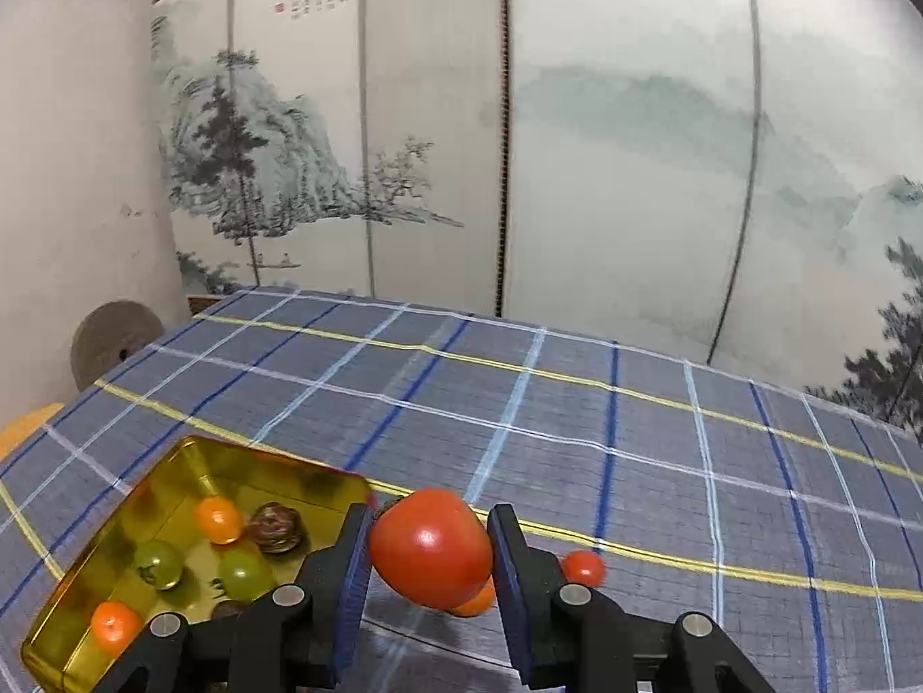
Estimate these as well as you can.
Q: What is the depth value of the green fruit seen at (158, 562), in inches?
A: ~9 in.
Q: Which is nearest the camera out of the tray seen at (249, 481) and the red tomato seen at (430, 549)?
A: The red tomato.
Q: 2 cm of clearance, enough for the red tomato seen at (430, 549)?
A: No.
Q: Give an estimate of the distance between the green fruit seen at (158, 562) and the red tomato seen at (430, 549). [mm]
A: ~231 mm.
